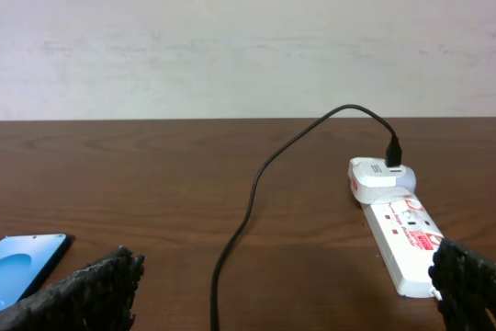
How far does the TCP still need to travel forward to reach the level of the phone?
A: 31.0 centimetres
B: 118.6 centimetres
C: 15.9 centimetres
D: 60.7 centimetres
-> C
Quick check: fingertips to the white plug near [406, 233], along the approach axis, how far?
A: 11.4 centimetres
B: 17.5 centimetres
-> B
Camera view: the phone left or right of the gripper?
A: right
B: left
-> B
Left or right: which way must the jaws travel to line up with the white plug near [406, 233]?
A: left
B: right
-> B
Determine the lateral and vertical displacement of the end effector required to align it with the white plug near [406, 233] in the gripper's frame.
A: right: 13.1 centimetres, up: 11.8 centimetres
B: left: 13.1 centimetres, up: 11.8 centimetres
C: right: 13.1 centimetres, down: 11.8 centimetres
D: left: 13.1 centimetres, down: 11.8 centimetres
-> C
